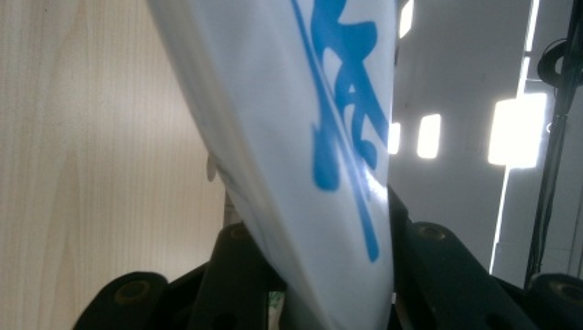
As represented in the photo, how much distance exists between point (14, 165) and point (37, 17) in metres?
0.071

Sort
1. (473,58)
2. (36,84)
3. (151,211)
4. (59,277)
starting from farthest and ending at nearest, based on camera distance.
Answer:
1. (473,58)
2. (151,211)
3. (59,277)
4. (36,84)

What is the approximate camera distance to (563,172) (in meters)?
1.713

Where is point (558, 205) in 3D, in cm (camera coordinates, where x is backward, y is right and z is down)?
(-174.4, 157.7, 24.0)

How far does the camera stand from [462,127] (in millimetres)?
2001

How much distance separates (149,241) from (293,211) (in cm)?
25.3

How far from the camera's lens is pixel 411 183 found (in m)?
2.183

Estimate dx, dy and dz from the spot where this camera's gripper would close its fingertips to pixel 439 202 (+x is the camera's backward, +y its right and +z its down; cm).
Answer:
(-200.4, 104.7, 26.4)

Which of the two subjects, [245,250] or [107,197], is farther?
[107,197]

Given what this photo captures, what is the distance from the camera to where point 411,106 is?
2.152 meters

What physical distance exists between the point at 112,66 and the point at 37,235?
4.37 inches

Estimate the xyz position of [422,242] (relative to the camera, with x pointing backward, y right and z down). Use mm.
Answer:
(-70, 31, 18)

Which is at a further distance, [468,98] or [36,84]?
[468,98]

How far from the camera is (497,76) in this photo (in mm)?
1883

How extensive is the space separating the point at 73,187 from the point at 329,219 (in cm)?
17.2

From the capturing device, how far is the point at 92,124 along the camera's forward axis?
183mm

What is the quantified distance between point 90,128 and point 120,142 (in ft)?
0.108

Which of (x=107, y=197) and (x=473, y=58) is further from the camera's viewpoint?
(x=473, y=58)

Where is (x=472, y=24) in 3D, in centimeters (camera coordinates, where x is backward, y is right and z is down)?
(-190.9, 117.0, -90.7)

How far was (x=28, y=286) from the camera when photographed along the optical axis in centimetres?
14.9

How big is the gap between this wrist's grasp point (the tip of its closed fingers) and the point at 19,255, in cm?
14.6

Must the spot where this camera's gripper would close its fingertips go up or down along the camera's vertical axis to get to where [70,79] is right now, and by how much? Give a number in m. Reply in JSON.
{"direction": "up", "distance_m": 0.054}

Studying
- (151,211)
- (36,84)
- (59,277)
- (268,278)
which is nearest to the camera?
(268,278)

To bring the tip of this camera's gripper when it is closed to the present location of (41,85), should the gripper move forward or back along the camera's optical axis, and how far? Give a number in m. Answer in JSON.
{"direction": "forward", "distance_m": 0.033}

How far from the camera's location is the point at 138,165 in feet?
0.784

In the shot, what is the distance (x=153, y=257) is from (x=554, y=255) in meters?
2.322

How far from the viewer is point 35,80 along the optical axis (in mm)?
141
